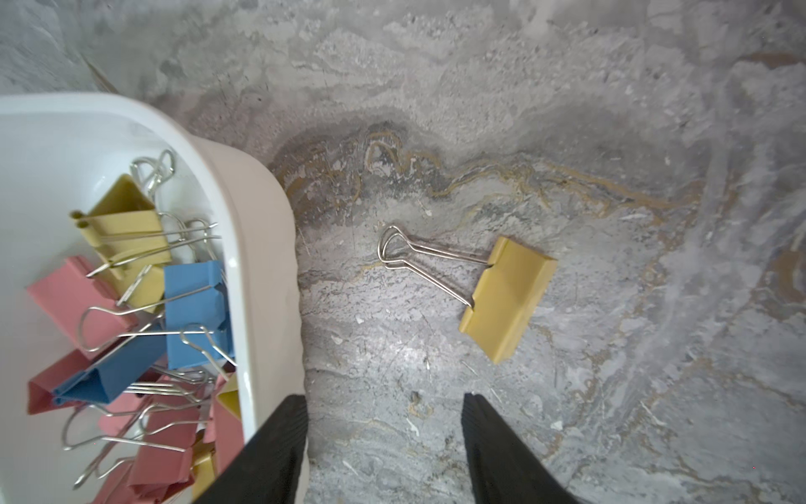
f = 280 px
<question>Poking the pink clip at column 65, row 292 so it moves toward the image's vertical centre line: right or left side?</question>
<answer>left</answer>
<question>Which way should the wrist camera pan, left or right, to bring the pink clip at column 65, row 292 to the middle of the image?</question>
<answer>left</answer>
